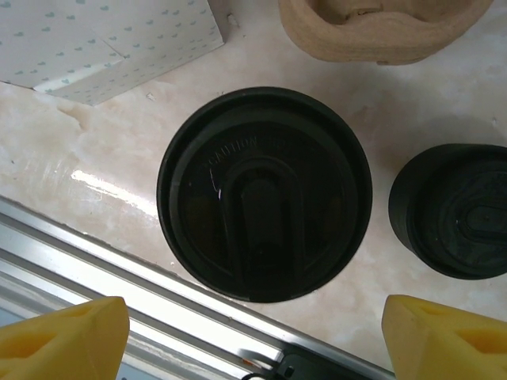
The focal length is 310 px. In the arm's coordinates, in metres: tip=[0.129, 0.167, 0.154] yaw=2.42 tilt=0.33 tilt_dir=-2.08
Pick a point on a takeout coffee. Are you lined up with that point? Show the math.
Takeout coffee: at (264, 194)
Spot straight below the gripper: (260, 275)
Gap right in the picture ≈ 0.002 m
Gap up in the picture ≈ 0.032 m
Picture right, in the arm's axes = (cos(yaw), sin(yaw)) = (cos(2.42), sin(2.42)) = (-0.751, 0.661)
Picture up, in the arm's axes = (-sin(yaw), cos(yaw)) = (-0.661, -0.751)
Move = gap right × picture right + gap up × picture up = 0.002 × (-0.751, 0.661) + 0.032 × (-0.661, -0.751) = (-0.023, -0.023) m
Target = tip + move = (0.129, 0.167) + (-0.023, -0.023) = (0.106, 0.144) m
Distance to move = √((-0.023)² + (-0.023)²) = 0.033 m
Lined up (within 0.02 m)? 0.033 ≥ 0.02, so no
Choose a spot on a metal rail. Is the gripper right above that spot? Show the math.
Metal rail: at (118, 253)
Spot straight below the gripper: (260, 275)
Gap right in the picture ≈ -0.120 m
Gap up in the picture ≈ -0.033 m (measured parallel to the ground, though from here the point appears above the landing spot)
Picture right, in the arm's axes = (cos(yaw), sin(yaw)) = (cos(2.42), sin(2.42)) = (-0.751, 0.661)
Picture up, in the arm's axes = (-sin(yaw), cos(yaw)) = (-0.661, -0.751)
Move = gap right × picture right + gap up × picture up = -0.120 × (-0.751, 0.661) + (-0.033) × (-0.661, -0.751) = (0.112, -0.055) m
Target = tip + move = (0.129, 0.167) + (0.112, -0.055) = (0.241, 0.112) m
Distance to move = √(0.112² + (-0.055)²) = 0.125 m
Lined up (within 0.02 m)? 0.125 ≥ 0.02, so no
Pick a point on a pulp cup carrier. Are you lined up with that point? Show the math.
Pulp cup carrier: at (388, 27)
Spot straight below the gripper: (260, 275)
Gap right in the picture ≈ 0.056 m
Gap up in the picture ≈ 0.104 m
Picture right, in the arm's axes = (cos(yaw), sin(yaw)) = (cos(2.42), sin(2.42)) = (-0.751, 0.661)
Picture up, in the arm's axes = (-sin(yaw), cos(yaw)) = (-0.661, -0.751)
Move = gap right × picture right + gap up × picture up = 0.056 × (-0.751, 0.661) + 0.104 × (-0.661, -0.751) = (-0.111, -0.041) m
Target = tip + move = (0.129, 0.167) + (-0.111, -0.041) = (0.018, 0.126) m
Distance to move = √((-0.111)² + (-0.041)²) = 0.118 m
Lined up (within 0.02 m)? 0.118 ≥ 0.02, so no
